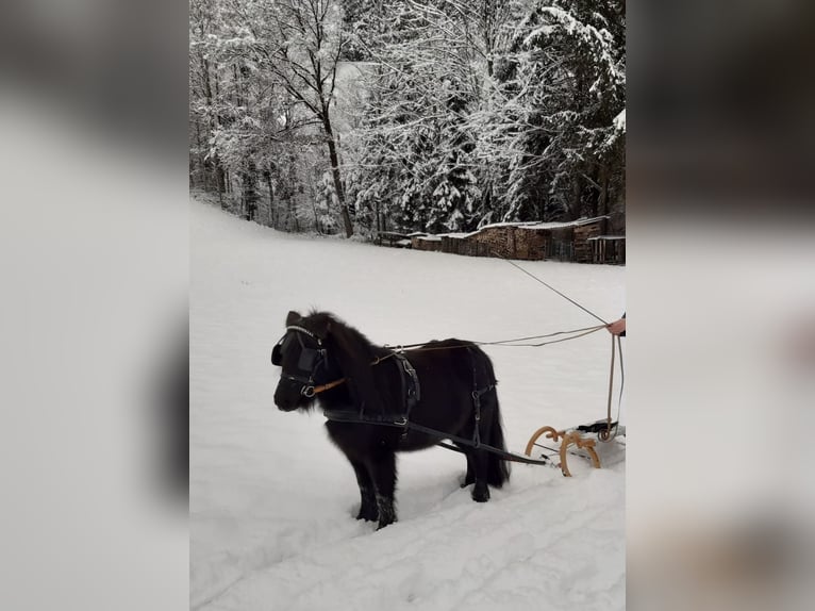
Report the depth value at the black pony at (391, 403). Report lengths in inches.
about 113.1 in
